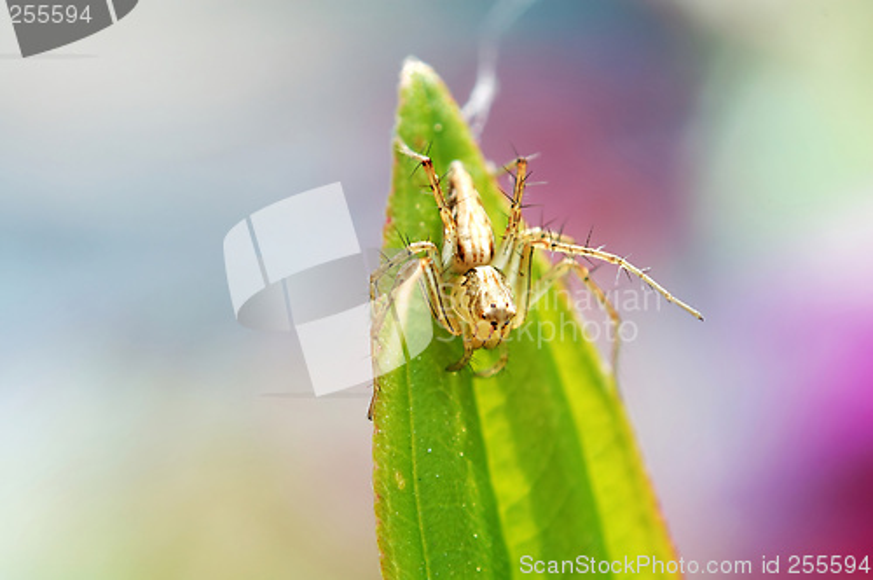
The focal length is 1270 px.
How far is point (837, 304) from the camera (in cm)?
7.8
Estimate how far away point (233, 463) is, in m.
0.085
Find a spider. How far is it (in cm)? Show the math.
Pixel: (489, 269)
Endpoints: (388, 259), (702, 318)
Size in pixels = sqrt((702 - 388)^2 + (318 - 259)^2) = 319 px
Physical size ≈ 1.6 cm
Distance from the camera = focal length * physical size / size in pixels = 1270 * 1.6 / 319 = 6.4 cm
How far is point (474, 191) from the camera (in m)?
0.062
